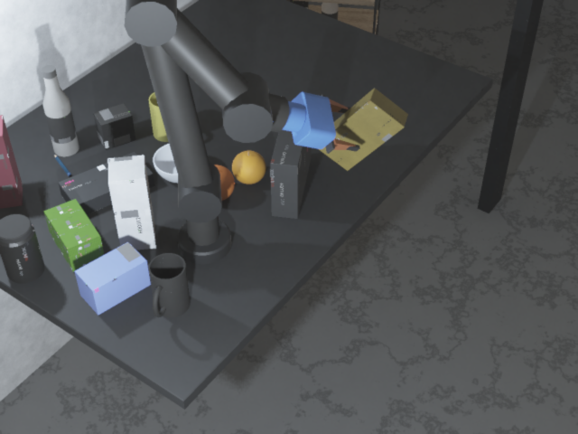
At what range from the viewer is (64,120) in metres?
2.105

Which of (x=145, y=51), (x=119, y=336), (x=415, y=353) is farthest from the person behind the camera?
(x=415, y=353)

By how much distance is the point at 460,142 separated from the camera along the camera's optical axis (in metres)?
3.603

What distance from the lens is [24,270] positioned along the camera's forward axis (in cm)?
185.3

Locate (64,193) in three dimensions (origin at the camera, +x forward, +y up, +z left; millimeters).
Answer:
(2036, 53, 501)

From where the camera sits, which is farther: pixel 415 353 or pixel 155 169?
pixel 415 353

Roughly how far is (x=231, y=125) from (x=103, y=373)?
1451 millimetres

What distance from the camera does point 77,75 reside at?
2428 mm

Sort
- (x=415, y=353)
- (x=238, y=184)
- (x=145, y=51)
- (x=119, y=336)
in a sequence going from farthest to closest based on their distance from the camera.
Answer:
(x=415, y=353) → (x=238, y=184) → (x=119, y=336) → (x=145, y=51)

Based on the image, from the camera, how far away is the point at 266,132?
162.0cm

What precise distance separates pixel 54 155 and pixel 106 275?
19.49 inches

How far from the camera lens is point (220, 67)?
157.6cm

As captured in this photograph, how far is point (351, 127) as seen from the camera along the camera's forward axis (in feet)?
5.760

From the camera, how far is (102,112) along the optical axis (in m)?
2.171

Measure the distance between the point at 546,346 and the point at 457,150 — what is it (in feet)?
3.192

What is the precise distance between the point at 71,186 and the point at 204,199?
0.400 metres

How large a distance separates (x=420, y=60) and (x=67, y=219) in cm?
106.7

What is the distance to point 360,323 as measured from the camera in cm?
295.0

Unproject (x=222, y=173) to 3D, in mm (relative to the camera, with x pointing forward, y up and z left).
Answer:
(2016, 97, 147)

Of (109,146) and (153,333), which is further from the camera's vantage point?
(109,146)

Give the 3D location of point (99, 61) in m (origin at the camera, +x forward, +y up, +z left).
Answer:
(2.478, 0.423, 0.514)

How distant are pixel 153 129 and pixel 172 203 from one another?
0.244 meters

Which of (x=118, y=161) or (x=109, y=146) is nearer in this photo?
(x=118, y=161)
